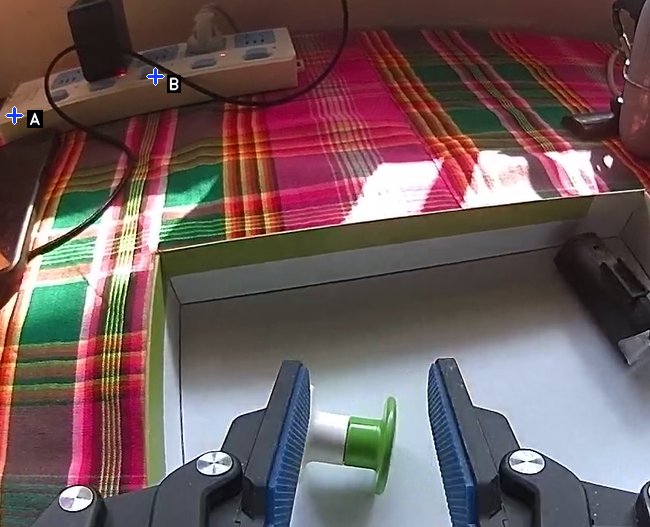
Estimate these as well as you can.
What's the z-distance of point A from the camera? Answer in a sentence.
The camera is separated from point A by 304 mm.
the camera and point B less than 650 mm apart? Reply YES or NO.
YES
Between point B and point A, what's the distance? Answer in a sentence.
The actual distance between point B and point A is close to 126 mm.
